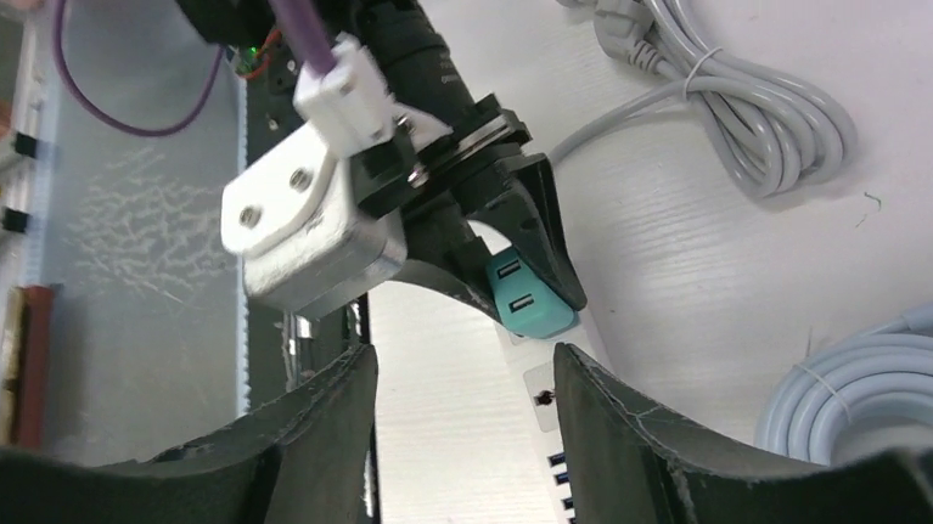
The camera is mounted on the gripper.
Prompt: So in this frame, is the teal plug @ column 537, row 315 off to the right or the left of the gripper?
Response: Right.

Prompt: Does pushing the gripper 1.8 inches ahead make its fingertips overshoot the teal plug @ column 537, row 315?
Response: No.

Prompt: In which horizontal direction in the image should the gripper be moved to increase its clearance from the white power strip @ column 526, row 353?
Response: Left.

